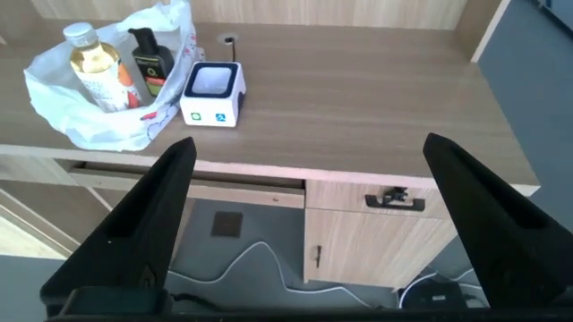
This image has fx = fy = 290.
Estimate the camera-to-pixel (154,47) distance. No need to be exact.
Around 0.50m.
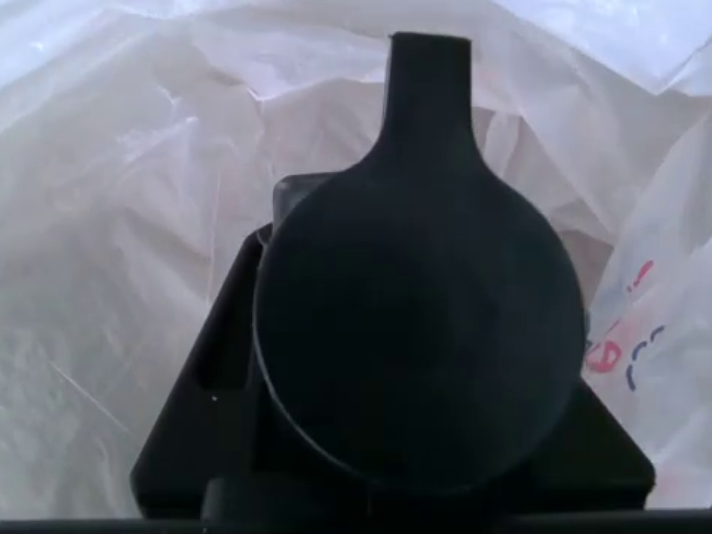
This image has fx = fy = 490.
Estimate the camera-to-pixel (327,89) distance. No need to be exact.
Around 0.19m.
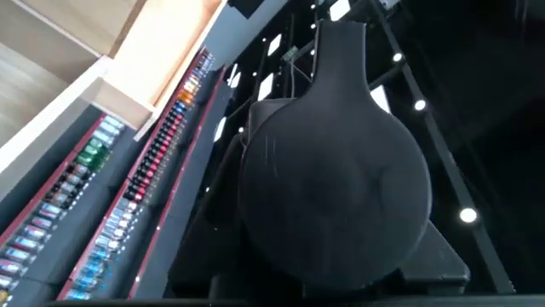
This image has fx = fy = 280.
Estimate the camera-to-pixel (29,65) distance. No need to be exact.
Around 0.69m.
